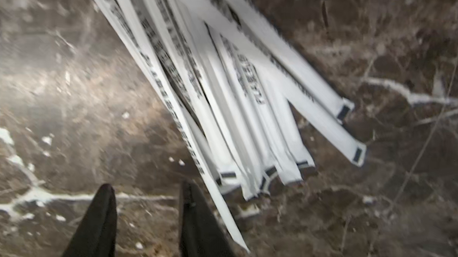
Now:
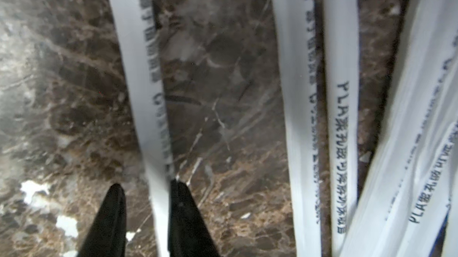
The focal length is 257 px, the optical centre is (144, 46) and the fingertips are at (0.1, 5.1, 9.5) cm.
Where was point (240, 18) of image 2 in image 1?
out of view
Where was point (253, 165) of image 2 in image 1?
[107, 71]
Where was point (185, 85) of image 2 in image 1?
[33, 23]
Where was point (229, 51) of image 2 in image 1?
out of view
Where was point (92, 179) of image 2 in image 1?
[5, 98]
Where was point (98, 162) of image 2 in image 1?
[3, 84]
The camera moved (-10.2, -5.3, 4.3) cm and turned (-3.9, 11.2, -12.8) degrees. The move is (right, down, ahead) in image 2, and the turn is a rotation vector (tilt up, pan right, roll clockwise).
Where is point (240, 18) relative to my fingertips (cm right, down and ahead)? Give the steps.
Match in image 1: out of view, so can't triangulate
Depth by eye ~ 8.4 cm
Right of the camera = (x - centre x) * depth / focal length = (240 - 144) * 8.4 / 257 = 3.1 cm
Down from the camera = (y - centre y) * depth / focal length = (18 - 46) * 8.4 / 257 = -0.9 cm
From the fingertips = (right, down, depth) - fingertips = (3.1, -0.9, 8.4) - (0.1, 5.1, 9.5) = (3.0, -6.0, -1.1) cm
Would the fingertips close on that exact spot? no
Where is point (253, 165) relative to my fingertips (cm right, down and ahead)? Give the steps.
Match in image 1: (107, 71)
Lens distortion: small
Without the rotation = (107, 71) rotated by (3.9, -11.2, 12.8) degrees = (51, 39)
Shift in x = 51 - 253 = -202 px
Pixels from centre = 51 - 144 = -93 px
Depth = (focal length * move right - pixels from centre * move ahead) / shift = (257 * (-10.2) - (-93) * 4.3) / (-202) = (-2621.4 - (-399.9)) / (-202) = -2221.5 / (-202) = 11.0 cm
Right of the camera ~ 4.6 cm
Down from the camera ~ 4.7 cm
From the fingertips = (right, down, depth) - fingertips = (4.6, 4.7, 11.0) - (0.1, 5.1, 9.5) = (4.5, -0.4, 1.5) cm
Would the fingertips close on that exact spot? no
